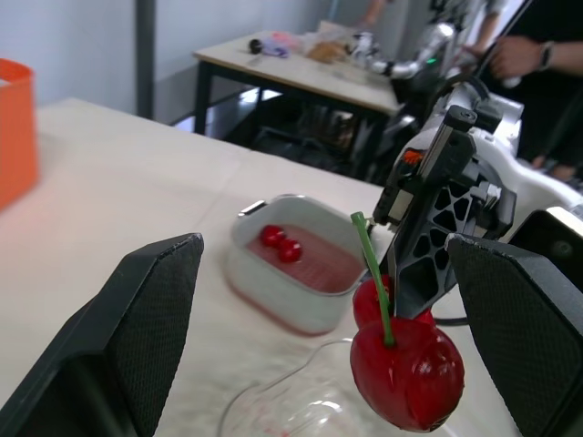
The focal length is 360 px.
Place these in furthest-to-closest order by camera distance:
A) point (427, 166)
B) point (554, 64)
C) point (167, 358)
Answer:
point (554, 64) > point (427, 166) > point (167, 358)

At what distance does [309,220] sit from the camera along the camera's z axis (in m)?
0.49

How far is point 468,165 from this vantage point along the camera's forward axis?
14.6 cm

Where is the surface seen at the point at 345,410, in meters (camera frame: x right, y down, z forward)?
(0.045, 0.169, 0.315)

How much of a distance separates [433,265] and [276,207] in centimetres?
36.7

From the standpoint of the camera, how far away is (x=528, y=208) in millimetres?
153

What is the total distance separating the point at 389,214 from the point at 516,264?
99mm

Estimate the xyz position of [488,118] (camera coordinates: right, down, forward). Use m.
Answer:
(0.097, -0.050, 0.180)

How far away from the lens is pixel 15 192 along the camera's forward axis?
17.35 inches

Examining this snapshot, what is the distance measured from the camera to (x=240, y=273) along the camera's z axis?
0.37 meters

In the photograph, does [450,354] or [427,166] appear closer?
[450,354]

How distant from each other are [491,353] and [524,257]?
0.077 ft

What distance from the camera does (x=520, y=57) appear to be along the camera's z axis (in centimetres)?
89.3

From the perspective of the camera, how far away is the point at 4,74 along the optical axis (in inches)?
17.37

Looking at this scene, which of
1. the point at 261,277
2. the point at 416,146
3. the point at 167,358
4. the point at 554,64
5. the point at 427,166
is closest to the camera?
the point at 167,358

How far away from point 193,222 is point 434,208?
0.39m

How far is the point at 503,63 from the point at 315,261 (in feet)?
2.68

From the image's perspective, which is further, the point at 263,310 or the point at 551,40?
the point at 551,40

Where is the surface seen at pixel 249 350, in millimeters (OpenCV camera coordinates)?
(-43, 124, 338)

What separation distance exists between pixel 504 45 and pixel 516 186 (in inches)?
38.08

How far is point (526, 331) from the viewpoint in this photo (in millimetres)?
69

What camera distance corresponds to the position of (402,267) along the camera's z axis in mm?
125

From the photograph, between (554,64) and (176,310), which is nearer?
(176,310)
